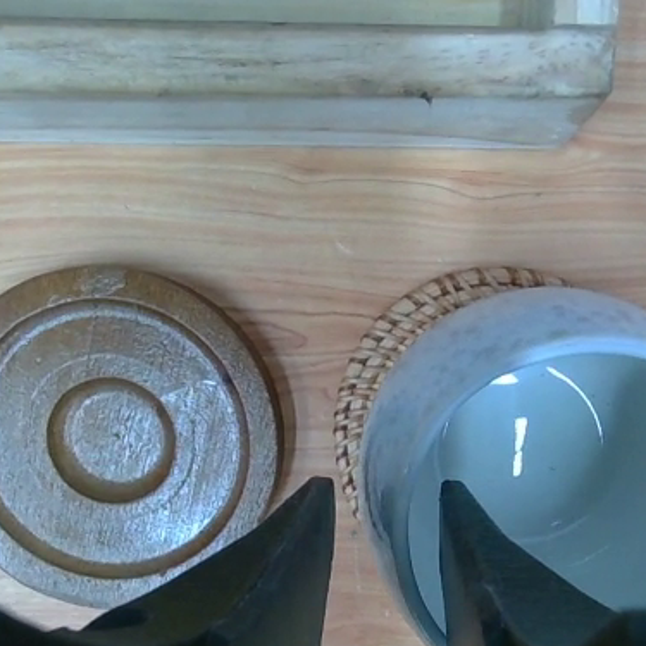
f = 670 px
The side of the image the woven coaster located at x=455, y=291 must move toward to reach the white cup located at x=596, y=431 is the right.
The vertical direction in the picture that takes the white cup located at x=596, y=431 to the woven coaster located at x=455, y=291 is up.
